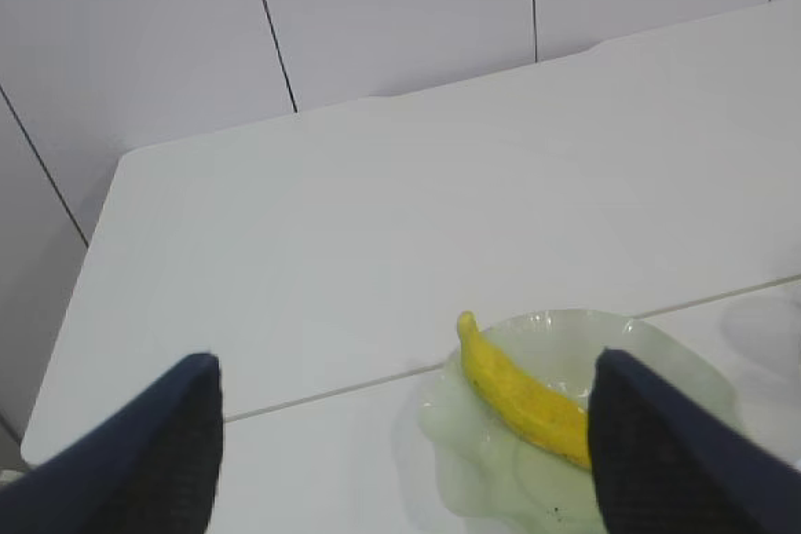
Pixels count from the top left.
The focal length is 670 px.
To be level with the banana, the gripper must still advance 32.6 cm.
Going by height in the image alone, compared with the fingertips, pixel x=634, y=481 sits lower.
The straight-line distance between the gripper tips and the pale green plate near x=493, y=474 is 42.1 cm.
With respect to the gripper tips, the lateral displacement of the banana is 10.2 cm right.
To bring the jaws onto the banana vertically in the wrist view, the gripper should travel 24.3 cm down.
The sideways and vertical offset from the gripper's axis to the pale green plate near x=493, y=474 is 7.1 cm right and 28.4 cm down.
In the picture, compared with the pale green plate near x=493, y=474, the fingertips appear higher.
